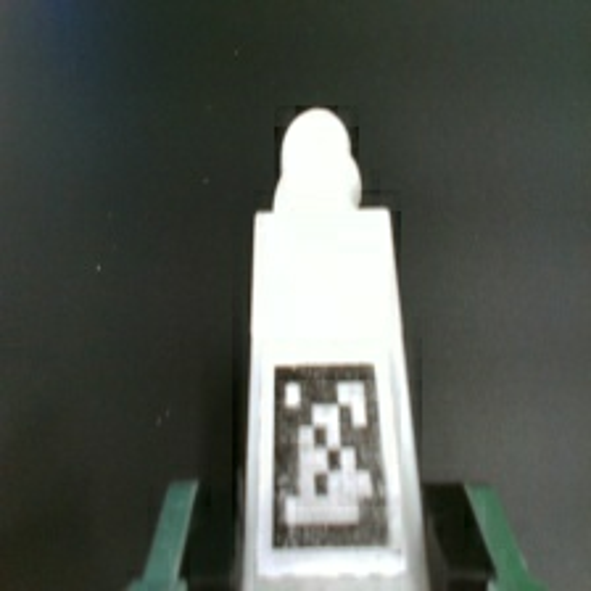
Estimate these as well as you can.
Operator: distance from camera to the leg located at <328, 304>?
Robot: 2.9 inches
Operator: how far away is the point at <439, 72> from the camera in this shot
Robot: 6.1 inches
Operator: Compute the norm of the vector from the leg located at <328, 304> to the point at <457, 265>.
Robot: 2.6 inches
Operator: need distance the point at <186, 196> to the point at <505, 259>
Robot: 3.9 inches
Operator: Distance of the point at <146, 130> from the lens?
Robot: 5.8 inches
